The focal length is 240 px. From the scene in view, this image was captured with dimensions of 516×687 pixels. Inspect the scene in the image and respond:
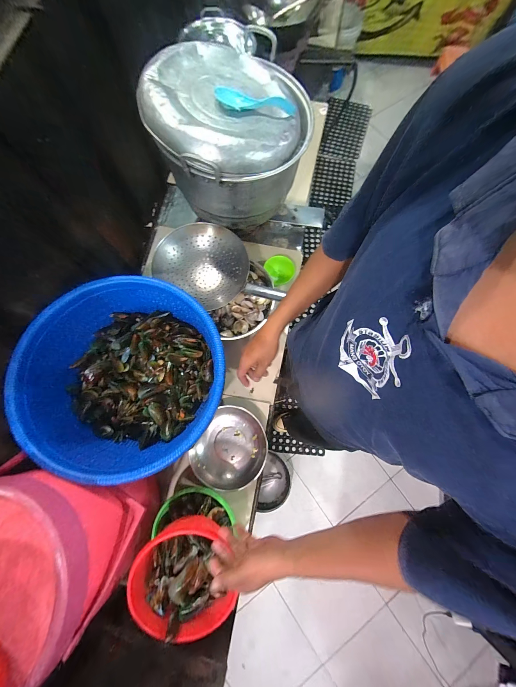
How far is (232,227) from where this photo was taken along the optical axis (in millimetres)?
780

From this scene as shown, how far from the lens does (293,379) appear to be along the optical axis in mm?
514

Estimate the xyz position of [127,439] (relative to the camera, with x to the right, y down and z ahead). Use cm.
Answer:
(-37.9, 27.9, 69.4)

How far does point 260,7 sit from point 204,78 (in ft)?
3.179

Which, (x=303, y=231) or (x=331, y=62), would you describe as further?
(x=331, y=62)

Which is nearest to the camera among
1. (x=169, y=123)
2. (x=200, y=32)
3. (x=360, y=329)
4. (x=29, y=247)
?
(x=360, y=329)

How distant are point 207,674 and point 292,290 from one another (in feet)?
2.836

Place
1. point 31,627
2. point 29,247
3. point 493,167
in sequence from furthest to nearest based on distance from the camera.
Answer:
1. point 29,247
2. point 31,627
3. point 493,167

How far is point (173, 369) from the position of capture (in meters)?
0.735

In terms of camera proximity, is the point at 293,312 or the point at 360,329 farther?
the point at 293,312

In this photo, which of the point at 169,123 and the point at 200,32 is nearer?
the point at 169,123

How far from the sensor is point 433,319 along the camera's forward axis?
0.584ft

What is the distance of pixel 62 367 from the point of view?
2.197 feet

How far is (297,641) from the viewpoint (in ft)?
4.037

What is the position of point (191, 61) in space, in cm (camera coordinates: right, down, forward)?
(-16.3, -69.3, 58.9)

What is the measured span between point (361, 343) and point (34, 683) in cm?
67.9

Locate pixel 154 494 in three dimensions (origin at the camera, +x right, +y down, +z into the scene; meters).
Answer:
(-0.324, 0.473, 0.752)

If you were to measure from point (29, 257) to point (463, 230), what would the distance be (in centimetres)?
90.4

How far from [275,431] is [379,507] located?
0.649 metres

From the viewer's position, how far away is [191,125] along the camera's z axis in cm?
53.0

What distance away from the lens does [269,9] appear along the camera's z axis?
108.8 cm

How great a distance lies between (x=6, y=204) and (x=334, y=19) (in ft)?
6.799

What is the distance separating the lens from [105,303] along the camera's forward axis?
0.677 m
